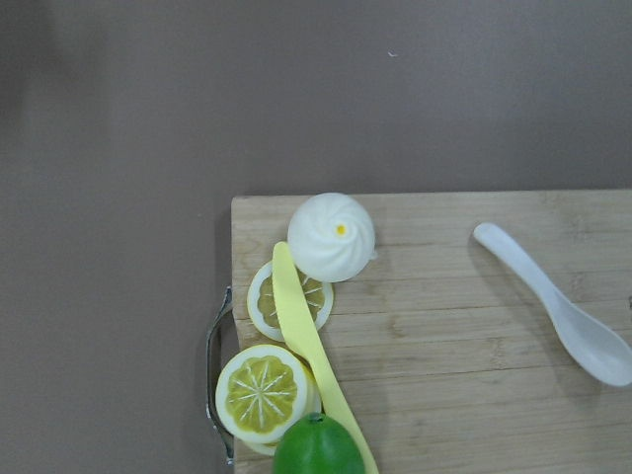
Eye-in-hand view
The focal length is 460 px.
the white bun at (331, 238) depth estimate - 28.9 cm
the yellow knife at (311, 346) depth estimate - 30.6 cm
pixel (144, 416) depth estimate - 30.8 cm
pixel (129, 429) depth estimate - 30.5 cm
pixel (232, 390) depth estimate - 28.7 cm
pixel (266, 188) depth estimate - 34.6 cm
